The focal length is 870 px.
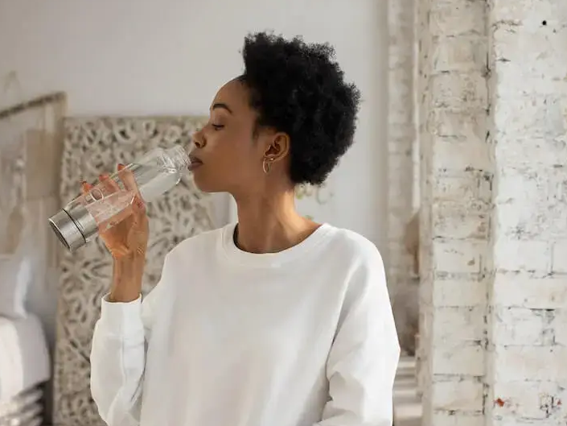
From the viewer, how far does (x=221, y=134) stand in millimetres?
1413

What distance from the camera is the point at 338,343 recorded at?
1.34m

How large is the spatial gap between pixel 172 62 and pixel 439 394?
3.73 meters

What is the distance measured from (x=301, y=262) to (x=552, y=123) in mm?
998

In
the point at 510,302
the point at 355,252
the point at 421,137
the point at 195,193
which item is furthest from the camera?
the point at 195,193

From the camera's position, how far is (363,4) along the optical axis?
545cm

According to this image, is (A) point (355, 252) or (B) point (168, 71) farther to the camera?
(B) point (168, 71)

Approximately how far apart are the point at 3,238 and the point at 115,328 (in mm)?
4409

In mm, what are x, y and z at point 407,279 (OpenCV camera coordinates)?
(690, 372, 4794)

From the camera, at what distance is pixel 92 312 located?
5.25 meters

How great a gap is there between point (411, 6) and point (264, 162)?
160 inches

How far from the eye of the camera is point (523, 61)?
83.5 inches

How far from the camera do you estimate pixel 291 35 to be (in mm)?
5319

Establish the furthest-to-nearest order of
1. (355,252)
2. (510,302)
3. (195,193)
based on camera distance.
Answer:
(195,193) → (510,302) → (355,252)

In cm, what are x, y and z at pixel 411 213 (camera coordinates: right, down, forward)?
(75, 0, 506)

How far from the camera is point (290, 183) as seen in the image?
1.47 meters

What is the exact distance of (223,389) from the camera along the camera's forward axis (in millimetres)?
1367

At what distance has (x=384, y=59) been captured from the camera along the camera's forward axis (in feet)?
17.7

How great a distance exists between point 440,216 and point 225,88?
996mm

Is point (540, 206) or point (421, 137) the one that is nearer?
point (540, 206)

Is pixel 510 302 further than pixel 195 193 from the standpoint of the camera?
No

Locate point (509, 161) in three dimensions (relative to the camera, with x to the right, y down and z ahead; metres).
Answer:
(0.56, -0.13, 2.11)

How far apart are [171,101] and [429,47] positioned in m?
3.34
